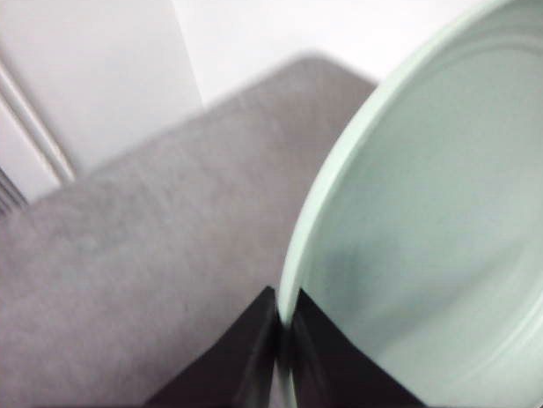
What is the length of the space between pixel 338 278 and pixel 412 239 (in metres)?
0.04

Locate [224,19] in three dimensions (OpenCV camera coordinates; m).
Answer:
(-0.108, -0.429, 0.933)

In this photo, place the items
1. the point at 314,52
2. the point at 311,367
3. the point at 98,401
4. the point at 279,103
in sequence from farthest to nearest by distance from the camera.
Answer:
the point at 314,52 > the point at 279,103 > the point at 98,401 > the point at 311,367

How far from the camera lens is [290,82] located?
80.7cm

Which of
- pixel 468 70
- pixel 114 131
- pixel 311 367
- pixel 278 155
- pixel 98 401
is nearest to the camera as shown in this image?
pixel 311 367

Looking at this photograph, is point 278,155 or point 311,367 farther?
point 278,155

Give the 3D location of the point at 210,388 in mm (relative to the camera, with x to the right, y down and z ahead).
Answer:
(-11, 33, 71)

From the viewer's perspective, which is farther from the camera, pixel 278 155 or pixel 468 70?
pixel 278 155

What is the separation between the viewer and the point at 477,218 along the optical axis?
0.598ft

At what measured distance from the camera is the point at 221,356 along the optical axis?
0.269 ft

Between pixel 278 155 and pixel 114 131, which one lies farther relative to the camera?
pixel 114 131

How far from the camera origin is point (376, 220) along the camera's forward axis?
149mm

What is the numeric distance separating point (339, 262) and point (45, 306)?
1.716ft

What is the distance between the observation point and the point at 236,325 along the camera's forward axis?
9.5 cm

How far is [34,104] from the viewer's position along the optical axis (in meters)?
0.89

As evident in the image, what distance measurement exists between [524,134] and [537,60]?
0.03m

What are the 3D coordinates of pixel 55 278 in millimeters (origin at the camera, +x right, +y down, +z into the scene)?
(-302, 105, 565)

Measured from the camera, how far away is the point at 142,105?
105.1cm

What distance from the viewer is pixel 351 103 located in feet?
2.42

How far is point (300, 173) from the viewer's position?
2.107ft

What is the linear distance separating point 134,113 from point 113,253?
0.57m

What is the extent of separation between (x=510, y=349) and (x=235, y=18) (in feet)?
2.91

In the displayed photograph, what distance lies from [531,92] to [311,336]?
0.450 feet
